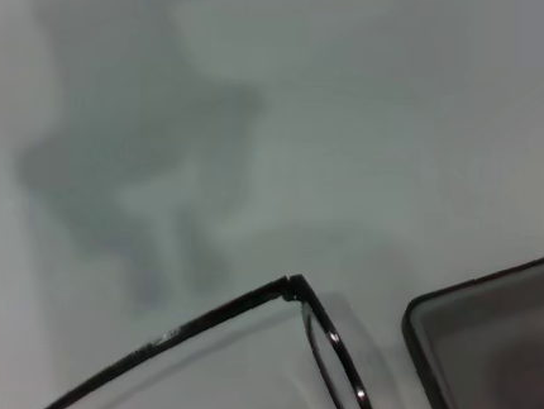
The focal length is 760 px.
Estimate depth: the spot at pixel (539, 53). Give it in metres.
It's 0.35 metres away.
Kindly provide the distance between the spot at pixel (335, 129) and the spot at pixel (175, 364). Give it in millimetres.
I get 120 millimetres.
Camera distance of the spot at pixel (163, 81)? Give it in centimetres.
I'd say 34 centimetres.
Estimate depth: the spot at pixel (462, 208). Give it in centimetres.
It's 31 centimetres away.
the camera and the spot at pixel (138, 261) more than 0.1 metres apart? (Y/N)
Y
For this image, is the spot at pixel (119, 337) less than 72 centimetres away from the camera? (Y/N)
Y
